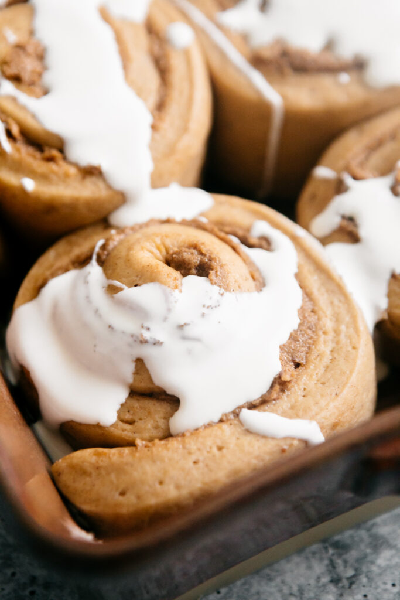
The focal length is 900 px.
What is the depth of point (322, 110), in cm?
27.0
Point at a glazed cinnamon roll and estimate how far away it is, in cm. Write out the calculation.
Pixel: (187, 354)
Opposite edges: (31, 399), (358, 309)
Size in pixels = √((358 - 31)² + (399 - 309)²) = 339 px
Actual size ≈ 8.3 cm
Depth = focal length × actual size / size in pixels = 900 × 8.3 / 339 = 22.0 cm
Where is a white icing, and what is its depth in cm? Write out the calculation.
Pixel: (157, 336)
Opposite edges: (14, 360), (297, 317)
Size in pixels = √((297 - 14)² + (360 - 317)²) = 286 px
Actual size ≈ 7.0 cm
Depth = focal length × actual size / size in pixels = 900 × 7.0 / 286 = 22.0 cm
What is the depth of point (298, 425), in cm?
21.1
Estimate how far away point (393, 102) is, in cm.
27.3
